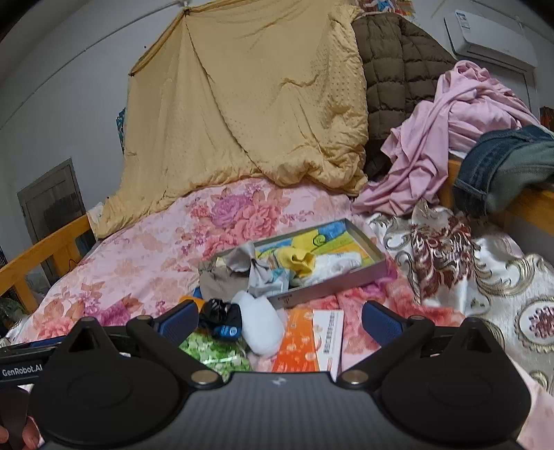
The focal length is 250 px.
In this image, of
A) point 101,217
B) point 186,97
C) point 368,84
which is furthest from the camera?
point 186,97

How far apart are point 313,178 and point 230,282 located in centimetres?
48.3

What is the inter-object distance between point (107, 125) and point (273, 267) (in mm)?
1479

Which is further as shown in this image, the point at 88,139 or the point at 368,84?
the point at 88,139

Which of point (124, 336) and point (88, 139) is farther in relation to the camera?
point (88, 139)

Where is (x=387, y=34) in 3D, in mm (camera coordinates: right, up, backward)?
(364, 696, -603)

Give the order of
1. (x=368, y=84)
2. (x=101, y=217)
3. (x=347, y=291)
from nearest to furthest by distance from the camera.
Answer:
(x=347, y=291), (x=368, y=84), (x=101, y=217)

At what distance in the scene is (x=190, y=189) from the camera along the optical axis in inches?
34.41

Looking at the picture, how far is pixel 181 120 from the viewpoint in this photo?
0.945 meters

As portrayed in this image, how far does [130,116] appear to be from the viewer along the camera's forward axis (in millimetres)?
1081

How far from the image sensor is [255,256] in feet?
1.378

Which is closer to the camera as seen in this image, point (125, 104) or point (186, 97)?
point (186, 97)

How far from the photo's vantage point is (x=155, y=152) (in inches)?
41.17

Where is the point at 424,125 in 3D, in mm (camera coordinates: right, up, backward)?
(334, 266, -486)

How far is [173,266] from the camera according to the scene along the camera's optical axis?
24.75 inches

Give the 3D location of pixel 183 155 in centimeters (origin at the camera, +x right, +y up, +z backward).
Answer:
(-38.3, 33.5, -92.8)

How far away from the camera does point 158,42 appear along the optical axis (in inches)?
38.08

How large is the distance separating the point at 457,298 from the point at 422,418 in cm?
30.6

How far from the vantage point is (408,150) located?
20.01 inches

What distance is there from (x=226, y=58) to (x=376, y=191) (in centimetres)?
94.3

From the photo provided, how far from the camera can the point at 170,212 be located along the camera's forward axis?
32.58 inches

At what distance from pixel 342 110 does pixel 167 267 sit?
71.3cm

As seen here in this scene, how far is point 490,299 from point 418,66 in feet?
2.669
